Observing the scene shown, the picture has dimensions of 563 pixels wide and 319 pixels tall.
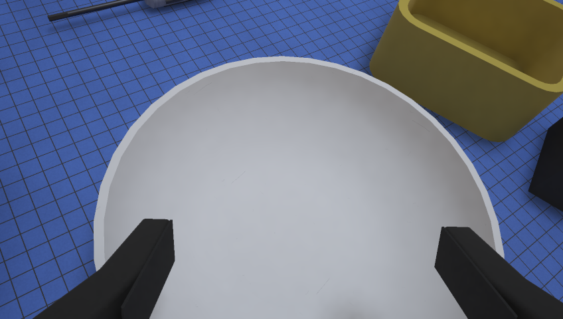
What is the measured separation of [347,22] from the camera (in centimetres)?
26.0

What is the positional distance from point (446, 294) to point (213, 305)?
3.53 inches

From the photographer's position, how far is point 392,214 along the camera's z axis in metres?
0.181

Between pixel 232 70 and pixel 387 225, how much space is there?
98 millimetres

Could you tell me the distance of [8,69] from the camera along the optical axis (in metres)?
0.200

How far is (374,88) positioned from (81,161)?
0.138m

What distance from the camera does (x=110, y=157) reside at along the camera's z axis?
0.184 metres

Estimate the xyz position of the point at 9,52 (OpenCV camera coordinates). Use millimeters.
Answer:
(-142, -56, 206)

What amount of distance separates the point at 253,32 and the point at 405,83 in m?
0.096

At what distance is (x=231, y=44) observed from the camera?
23.3cm

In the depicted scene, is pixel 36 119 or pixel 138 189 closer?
pixel 138 189

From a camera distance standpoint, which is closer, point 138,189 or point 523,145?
point 138,189

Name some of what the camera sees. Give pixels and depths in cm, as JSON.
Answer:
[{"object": "tray", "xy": [469, 72], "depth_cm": 20.1}, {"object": "bowl", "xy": [294, 195], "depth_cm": 18.4}]

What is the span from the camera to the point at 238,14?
0.248 meters

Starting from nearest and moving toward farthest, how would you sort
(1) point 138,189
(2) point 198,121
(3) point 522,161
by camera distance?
(1) point 138,189 < (2) point 198,121 < (3) point 522,161

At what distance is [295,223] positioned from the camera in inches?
6.98

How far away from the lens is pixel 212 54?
22.7 cm

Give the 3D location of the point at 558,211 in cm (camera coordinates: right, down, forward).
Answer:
(14.7, 2.7, 20.8)
